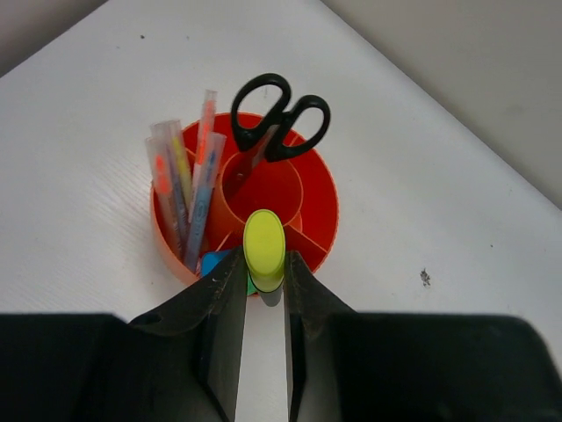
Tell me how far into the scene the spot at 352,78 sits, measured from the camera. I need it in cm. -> 46.8
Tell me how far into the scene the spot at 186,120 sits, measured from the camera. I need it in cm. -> 36.5
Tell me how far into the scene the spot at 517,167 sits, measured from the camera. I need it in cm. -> 53.9
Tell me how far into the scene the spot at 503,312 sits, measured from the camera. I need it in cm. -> 44.8
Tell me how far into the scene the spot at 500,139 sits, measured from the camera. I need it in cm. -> 51.8
